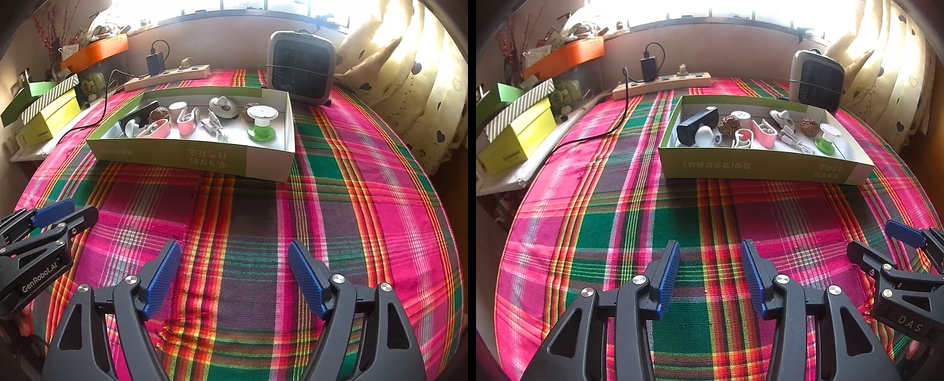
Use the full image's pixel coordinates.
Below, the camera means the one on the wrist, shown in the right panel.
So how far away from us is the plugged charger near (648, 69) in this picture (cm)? 34.4 cm
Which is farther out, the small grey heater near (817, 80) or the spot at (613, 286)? The small grey heater near (817, 80)
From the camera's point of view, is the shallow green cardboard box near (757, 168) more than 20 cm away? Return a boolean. False
